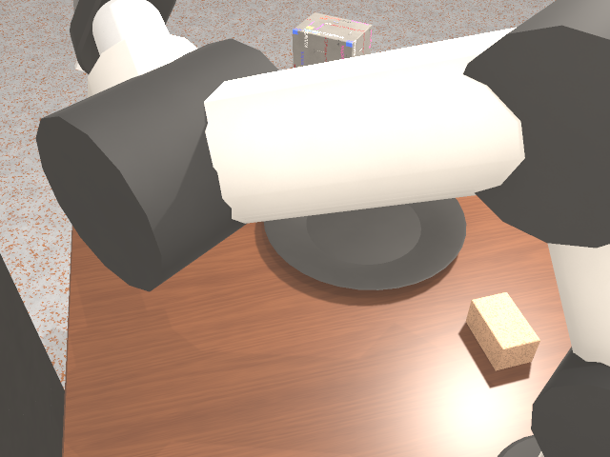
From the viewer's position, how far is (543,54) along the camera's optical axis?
24.4cm

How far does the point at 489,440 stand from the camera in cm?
55.3

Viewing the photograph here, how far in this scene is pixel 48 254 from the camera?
197.1cm

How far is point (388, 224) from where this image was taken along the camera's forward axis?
766mm

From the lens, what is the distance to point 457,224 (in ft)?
2.45

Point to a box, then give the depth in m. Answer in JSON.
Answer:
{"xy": [502, 330], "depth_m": 0.600}

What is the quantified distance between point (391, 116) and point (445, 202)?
20.50 inches

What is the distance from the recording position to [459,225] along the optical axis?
2.444ft

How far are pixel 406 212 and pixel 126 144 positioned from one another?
0.55 metres

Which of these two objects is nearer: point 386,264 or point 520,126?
point 520,126

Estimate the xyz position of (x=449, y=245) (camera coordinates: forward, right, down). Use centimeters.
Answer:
(72.2, 17.1, 2.0)

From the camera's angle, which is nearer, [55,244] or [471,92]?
[471,92]

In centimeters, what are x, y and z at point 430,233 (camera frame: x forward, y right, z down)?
(74.7, 15.4, 0.6)

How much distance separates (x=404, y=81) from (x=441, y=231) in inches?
19.07

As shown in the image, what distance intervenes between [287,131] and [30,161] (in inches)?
91.24

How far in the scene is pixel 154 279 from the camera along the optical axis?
31.3 cm

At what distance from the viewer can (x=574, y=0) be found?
0.866ft

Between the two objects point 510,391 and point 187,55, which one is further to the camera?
point 510,391
